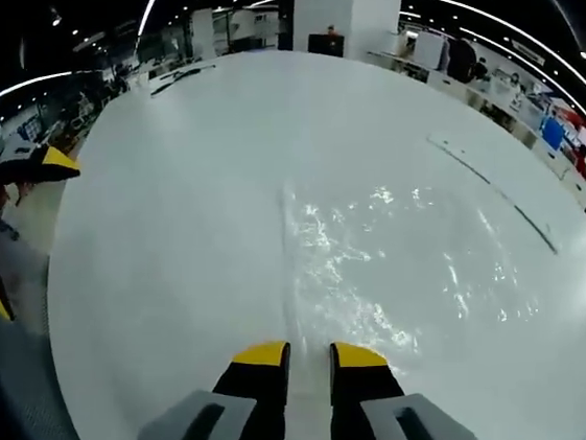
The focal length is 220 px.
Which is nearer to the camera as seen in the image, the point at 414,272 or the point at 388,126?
the point at 414,272

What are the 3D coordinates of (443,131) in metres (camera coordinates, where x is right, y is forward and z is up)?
(0.288, 0.333, 0.182)

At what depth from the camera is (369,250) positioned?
16.2 centimetres

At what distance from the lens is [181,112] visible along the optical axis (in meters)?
0.383

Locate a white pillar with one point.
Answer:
(347,10)

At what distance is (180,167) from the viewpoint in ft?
0.791

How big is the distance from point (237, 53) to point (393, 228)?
1572 mm

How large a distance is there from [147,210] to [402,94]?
62.2 cm

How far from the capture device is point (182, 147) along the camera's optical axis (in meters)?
0.274

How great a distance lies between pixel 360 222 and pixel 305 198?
0.178 feet

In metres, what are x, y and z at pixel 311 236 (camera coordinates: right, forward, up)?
(0.015, 0.171, -0.013)

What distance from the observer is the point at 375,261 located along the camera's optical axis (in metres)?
0.155

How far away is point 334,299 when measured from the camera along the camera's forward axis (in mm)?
137

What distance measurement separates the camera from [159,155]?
0.269 meters

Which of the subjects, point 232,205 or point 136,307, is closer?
point 136,307

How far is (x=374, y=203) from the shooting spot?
0.195 m

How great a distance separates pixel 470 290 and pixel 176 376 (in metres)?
0.232

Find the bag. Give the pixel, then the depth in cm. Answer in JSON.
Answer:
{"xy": [391, 272], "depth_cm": 14.9}
